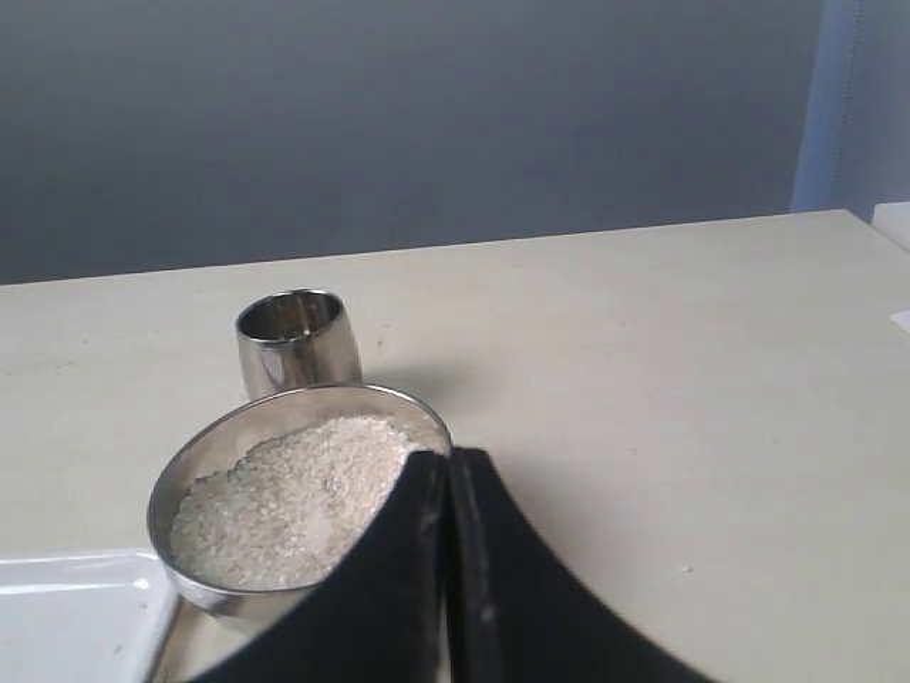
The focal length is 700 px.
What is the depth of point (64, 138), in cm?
84.0
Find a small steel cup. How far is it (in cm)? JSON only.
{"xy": [295, 343], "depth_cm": 41.1}
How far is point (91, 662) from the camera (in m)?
0.320
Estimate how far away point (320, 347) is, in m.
0.419
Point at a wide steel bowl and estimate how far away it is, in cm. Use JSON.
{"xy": [191, 478], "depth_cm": 34.4}
